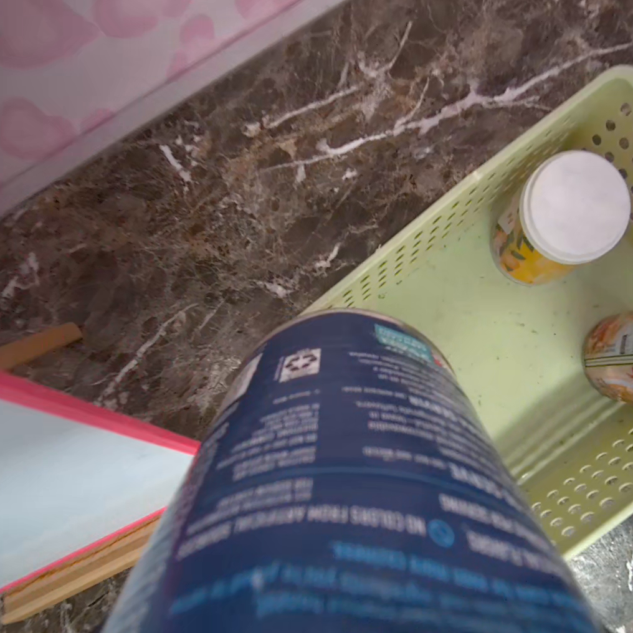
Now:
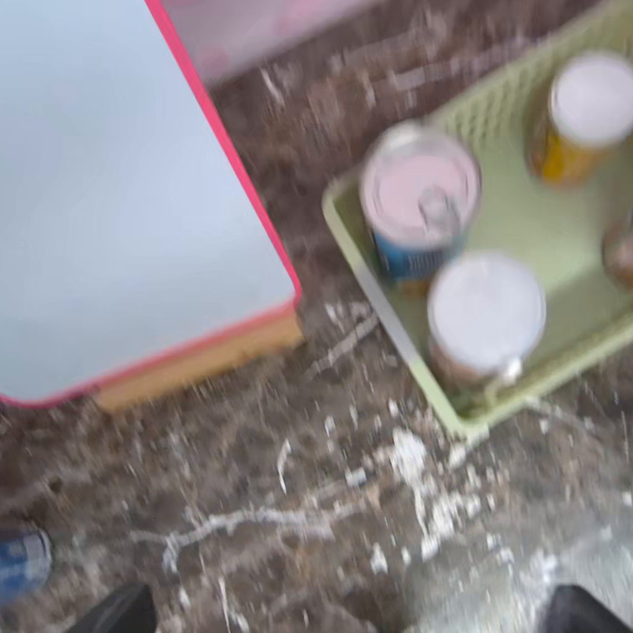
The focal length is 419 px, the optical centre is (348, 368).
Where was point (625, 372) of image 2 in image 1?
hidden
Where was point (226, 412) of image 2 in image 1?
hidden
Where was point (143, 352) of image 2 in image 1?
[52, 566]
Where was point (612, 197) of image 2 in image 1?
[590, 291]
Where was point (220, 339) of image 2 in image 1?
[149, 528]
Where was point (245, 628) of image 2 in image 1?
out of view
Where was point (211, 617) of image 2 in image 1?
out of view
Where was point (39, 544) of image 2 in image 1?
out of view
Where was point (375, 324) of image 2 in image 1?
hidden
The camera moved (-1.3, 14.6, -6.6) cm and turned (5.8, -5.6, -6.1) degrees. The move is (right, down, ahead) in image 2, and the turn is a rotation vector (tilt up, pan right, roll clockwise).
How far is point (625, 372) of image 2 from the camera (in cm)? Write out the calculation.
Match in image 1: hidden, so can't triangulate
Depth ≈ 36.6 cm
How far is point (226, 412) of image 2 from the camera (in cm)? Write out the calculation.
Match in image 1: hidden, so can't triangulate
Depth ≈ 41.2 cm
